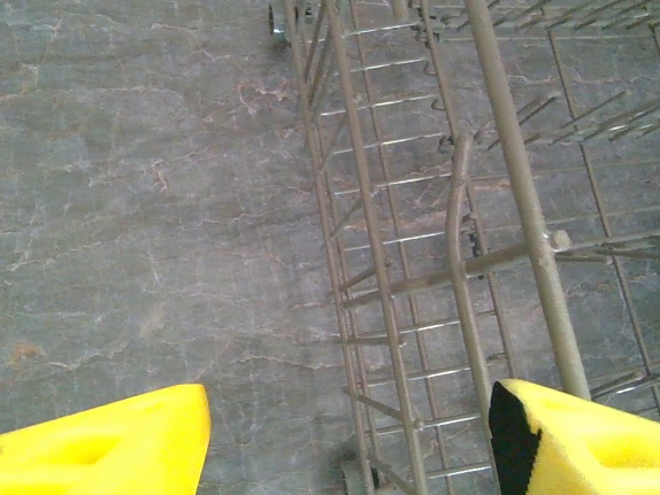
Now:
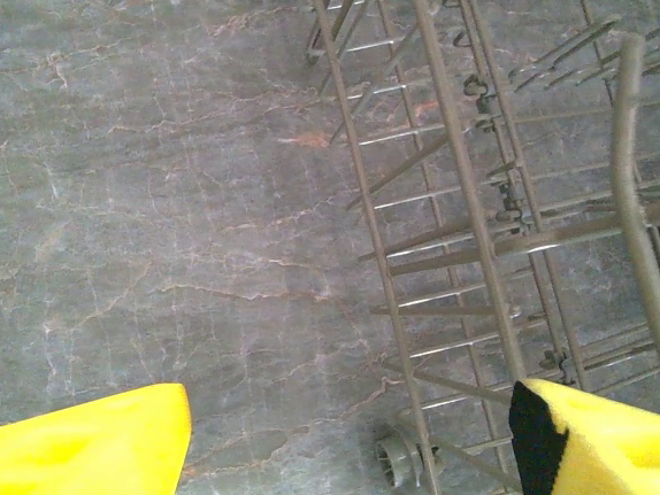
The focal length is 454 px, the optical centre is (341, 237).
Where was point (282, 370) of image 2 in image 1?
[342, 433]
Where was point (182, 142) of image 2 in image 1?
[257, 232]
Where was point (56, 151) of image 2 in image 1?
[158, 242]
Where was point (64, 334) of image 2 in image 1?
hidden
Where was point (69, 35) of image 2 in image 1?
[168, 145]
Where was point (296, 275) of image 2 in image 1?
[354, 347]
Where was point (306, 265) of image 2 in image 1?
[363, 338]
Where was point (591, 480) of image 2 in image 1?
on the gripper
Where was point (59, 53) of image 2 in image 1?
[160, 160]
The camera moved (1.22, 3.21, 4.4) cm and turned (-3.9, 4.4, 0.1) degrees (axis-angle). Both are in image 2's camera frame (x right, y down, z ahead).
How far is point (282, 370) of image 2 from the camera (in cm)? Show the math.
Match in image 1: (342, 433)
Lens distortion: small
Corrected for the turn = (342, 433) rotated by (3.9, -4.4, -0.1) degrees = (308, 398)
Parallax in y = 398 - 370 = 28 px
Pixels from centre = 398 - 237 = 161 px
Depth = (focal length × move down - pixels from centre × move ahead) / parallax = (454 × 3.21 - 161 × 4.4) / 28 = (1457.34 - 708.4) / 28 = 748.94 / 28 = 26.7 cm
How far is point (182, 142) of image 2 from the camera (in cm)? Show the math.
Match in image 1: (257, 232)
Lens distortion: small
Corrected for the turn = (257, 232) rotated by (3.9, -4.4, -0.1) degrees = (220, 201)
Parallax in y = 201 - 142 = 59 px
Pixels from centre = 201 - 237 = -36 px
Depth = (focal length × move down - pixels from centre × move ahead) / parallax = (454 × 3.21 - (-36) × 4.4) / 59 = (1457.34 - (-158.4)) / 59 = 1615.74 / 59 = 27.4 cm
